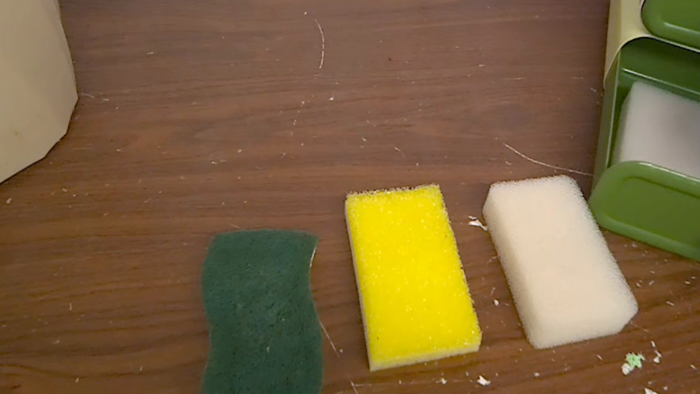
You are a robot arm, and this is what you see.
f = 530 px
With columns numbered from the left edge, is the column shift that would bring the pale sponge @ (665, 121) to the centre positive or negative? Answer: negative
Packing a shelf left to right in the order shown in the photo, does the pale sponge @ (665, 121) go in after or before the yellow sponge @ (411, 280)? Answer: after
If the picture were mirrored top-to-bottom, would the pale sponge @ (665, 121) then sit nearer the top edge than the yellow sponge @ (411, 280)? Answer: no
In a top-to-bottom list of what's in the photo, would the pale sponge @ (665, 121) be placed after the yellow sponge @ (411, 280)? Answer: no
